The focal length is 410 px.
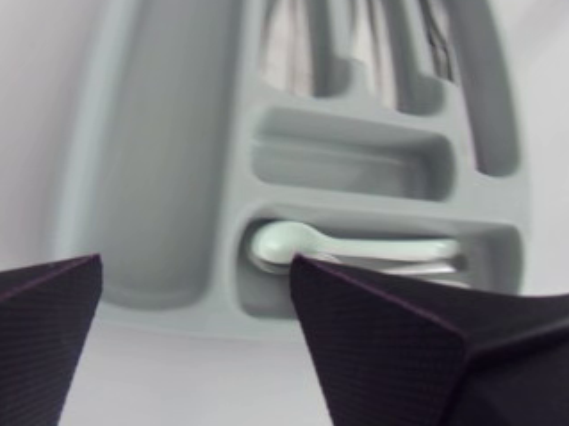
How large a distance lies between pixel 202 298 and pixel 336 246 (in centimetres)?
8.4

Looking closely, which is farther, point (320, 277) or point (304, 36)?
point (304, 36)

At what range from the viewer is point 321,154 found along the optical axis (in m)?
0.242

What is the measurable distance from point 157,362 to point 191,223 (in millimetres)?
80

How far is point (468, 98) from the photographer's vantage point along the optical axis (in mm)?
292

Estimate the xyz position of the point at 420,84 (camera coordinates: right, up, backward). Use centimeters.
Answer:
(9.6, 8.4, -25.9)

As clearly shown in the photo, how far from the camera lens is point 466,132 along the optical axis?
28.6 cm

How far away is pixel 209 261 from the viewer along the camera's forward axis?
0.630ft

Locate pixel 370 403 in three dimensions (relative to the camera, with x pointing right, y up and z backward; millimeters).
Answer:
(19, -39, -77)

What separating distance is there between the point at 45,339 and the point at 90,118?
14.0cm

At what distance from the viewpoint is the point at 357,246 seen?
234mm

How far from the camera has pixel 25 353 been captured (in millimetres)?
64

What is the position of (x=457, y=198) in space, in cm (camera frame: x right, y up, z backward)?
(10.2, 0.6, -22.3)

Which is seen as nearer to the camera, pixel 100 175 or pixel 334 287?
pixel 334 287

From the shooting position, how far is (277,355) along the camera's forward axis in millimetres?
219

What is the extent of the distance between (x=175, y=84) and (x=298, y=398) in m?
0.205

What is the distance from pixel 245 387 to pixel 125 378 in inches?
2.55

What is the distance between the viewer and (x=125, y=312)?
0.571 feet

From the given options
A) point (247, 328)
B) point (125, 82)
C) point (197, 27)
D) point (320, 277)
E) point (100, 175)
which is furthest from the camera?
point (197, 27)

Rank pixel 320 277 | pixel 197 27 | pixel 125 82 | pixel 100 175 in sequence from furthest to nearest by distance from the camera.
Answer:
1. pixel 197 27
2. pixel 125 82
3. pixel 100 175
4. pixel 320 277

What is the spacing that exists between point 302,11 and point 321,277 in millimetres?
240

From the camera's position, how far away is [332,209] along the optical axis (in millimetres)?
204

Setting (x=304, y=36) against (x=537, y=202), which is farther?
(x=537, y=202)
